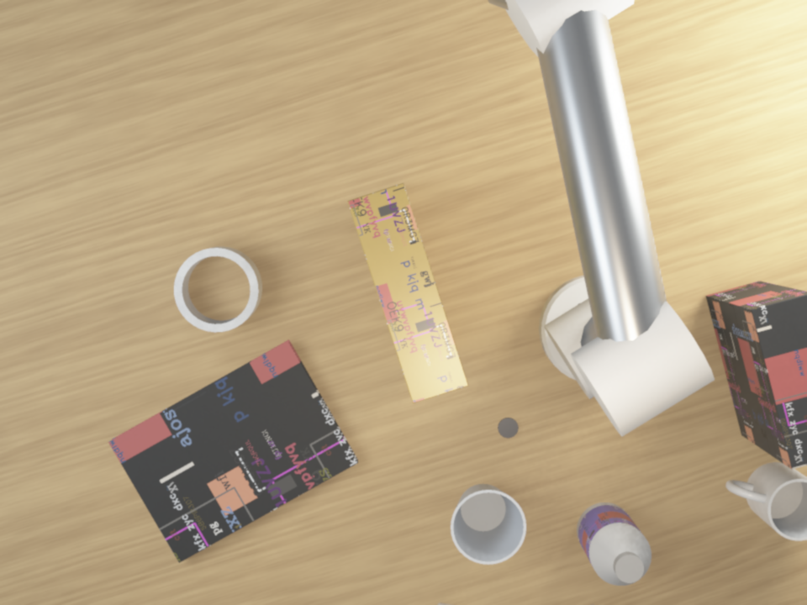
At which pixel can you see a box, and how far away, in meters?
(408,292), 1.342 meters

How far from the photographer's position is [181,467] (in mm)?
1630

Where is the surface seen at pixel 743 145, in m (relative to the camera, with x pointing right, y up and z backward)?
(0.388, 0.179, -1.627)

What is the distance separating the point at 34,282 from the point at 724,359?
793mm

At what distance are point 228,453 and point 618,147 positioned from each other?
594 millimetres

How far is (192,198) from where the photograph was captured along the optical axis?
1.627 meters

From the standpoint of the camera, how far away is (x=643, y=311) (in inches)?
51.86

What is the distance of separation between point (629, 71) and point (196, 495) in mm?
691

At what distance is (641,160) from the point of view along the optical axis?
1628mm

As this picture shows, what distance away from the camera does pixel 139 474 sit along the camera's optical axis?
1.630 m

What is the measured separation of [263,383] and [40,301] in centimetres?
27.3

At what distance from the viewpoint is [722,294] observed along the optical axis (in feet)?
5.270

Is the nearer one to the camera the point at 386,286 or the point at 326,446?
the point at 386,286

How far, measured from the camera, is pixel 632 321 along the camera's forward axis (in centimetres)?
131.7

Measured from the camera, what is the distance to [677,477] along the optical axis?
165.4 cm

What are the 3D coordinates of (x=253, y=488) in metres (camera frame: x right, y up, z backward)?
(-0.172, -0.213, -1.632)

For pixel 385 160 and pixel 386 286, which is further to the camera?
pixel 385 160
